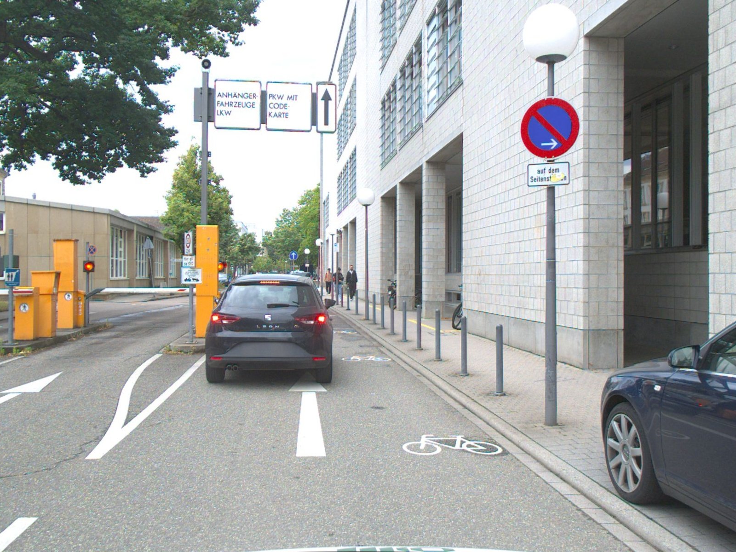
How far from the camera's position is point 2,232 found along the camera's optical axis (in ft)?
139

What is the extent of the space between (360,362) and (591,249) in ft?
13.6

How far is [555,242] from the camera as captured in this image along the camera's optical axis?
12.4m

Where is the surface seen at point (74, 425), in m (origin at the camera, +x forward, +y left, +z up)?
(7.21, 2.86, -1.39)

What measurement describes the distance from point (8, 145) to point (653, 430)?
30283mm

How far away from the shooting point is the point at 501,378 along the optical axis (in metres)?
10.4

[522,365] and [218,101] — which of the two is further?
[218,101]

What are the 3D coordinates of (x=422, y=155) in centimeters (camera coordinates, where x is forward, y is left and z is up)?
(2423, -176, 375)

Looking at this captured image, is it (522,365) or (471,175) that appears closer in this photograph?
(522,365)

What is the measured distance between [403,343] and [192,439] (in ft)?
30.4

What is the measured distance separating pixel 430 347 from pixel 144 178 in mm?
20475

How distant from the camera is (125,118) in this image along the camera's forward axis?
26.7 metres

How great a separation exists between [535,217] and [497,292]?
267 centimetres

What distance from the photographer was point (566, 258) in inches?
470

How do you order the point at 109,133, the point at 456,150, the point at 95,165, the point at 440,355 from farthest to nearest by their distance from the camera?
the point at 95,165
the point at 109,133
the point at 456,150
the point at 440,355

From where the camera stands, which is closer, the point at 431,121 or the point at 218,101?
the point at 218,101

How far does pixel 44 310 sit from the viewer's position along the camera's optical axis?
15298mm

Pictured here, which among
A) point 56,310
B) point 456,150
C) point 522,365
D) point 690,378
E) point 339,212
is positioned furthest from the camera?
point 339,212

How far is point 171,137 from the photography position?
2813 centimetres

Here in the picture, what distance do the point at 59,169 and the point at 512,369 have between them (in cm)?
2558

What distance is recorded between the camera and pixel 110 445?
254 inches

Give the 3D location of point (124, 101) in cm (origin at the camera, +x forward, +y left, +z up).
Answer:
(2764, 911, 623)

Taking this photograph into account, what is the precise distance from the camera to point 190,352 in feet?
44.3
